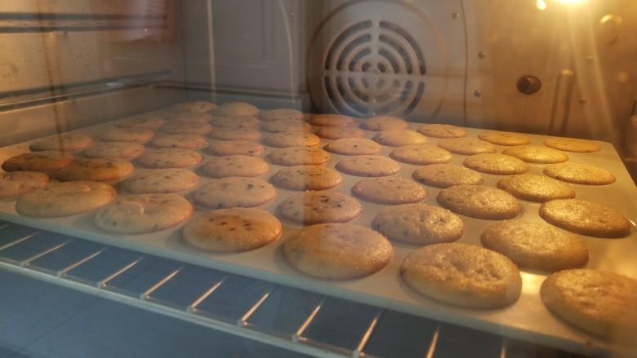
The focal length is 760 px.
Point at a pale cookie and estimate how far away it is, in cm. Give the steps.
Location: (463, 276)
Endpoints: (402, 265), (521, 285)
Size in pixels = sqrt((521 - 402)^2 + (285 - 265)^2) = 121 px
Real size: about 4.9 cm
Distance = focal length * real size / size in pixels = 760 * 4.9 / 121 = 30.8 cm
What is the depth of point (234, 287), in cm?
34.0
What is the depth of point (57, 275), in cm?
31.3
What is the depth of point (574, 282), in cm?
30.1
